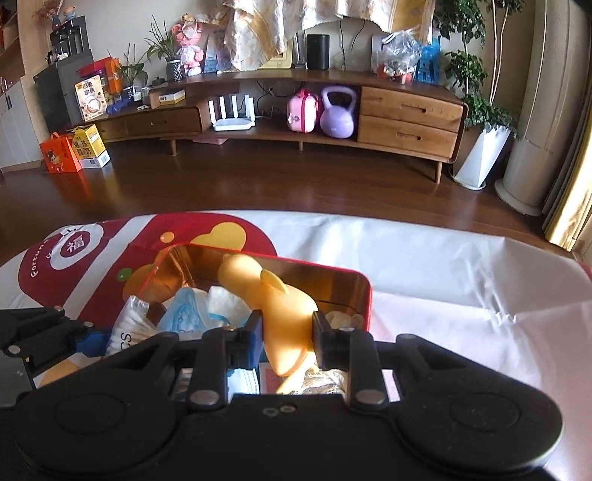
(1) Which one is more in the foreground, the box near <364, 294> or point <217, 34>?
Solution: box near <364, 294>
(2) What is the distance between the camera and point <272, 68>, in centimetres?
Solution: 134.5
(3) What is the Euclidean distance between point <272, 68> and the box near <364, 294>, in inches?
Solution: 59.9
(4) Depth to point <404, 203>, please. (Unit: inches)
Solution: 48.9
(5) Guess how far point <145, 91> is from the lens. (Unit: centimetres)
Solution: 146.6
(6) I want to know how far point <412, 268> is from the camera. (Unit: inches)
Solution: 11.8
